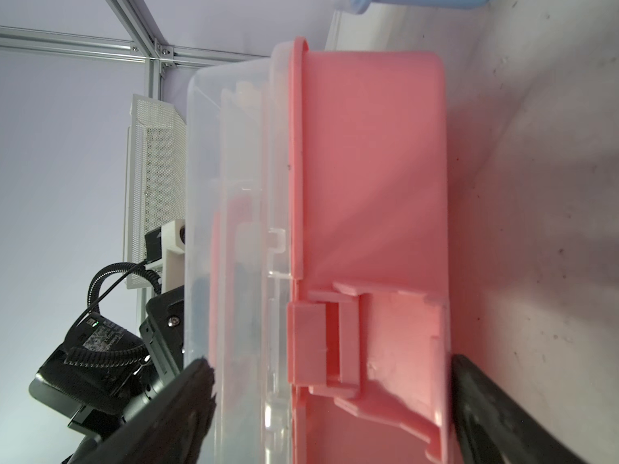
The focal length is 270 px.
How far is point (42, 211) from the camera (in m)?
0.606
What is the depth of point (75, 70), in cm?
62.2
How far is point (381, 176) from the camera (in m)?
0.093
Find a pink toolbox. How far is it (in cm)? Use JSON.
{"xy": [318, 247], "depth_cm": 9.2}
